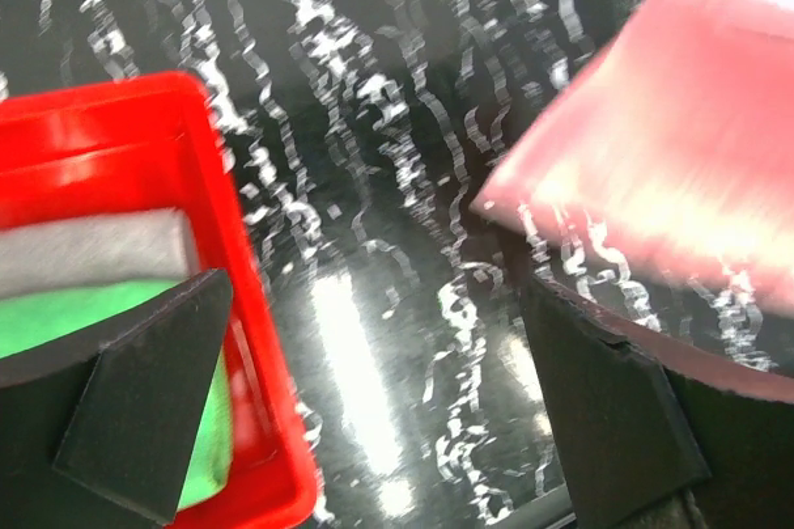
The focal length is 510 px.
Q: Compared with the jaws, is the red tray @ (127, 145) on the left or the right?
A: It's left for the red tray @ (127, 145).
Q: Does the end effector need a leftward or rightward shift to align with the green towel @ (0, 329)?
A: Left for the green towel @ (0, 329).
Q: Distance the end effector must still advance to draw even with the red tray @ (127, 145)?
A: That'd be 201 mm.
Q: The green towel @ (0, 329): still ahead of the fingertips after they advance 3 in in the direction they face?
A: No
